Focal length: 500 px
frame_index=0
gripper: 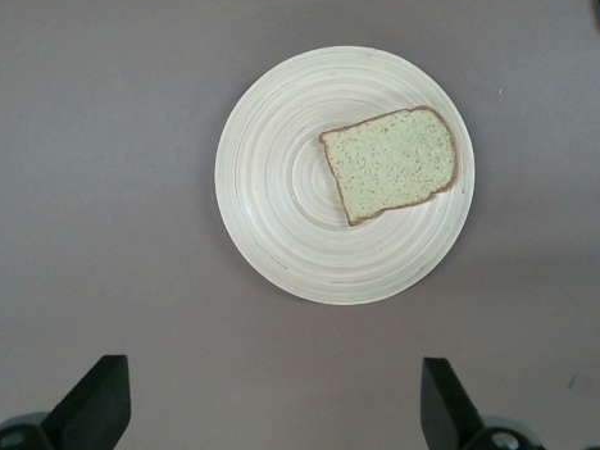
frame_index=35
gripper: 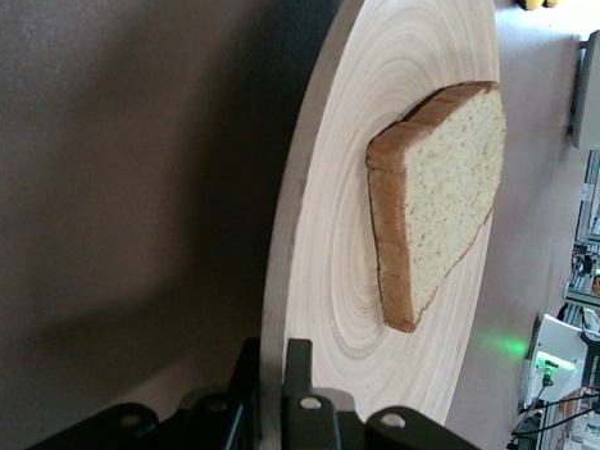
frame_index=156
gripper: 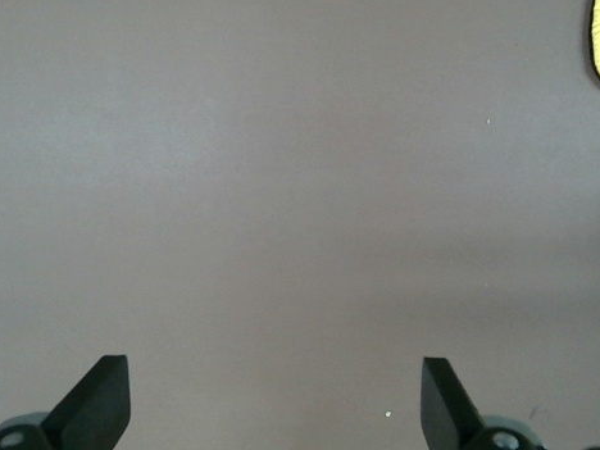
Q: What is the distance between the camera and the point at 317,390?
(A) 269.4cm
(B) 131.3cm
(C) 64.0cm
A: C
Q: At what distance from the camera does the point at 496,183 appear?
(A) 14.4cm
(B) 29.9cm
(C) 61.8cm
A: C
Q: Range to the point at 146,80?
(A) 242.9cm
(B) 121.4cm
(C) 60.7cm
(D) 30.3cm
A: C
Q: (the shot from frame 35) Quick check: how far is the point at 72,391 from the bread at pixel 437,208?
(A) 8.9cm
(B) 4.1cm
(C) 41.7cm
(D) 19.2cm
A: D
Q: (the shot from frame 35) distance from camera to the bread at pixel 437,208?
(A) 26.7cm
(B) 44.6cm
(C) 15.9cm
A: A
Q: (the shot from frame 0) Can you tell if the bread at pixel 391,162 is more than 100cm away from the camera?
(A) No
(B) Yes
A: A
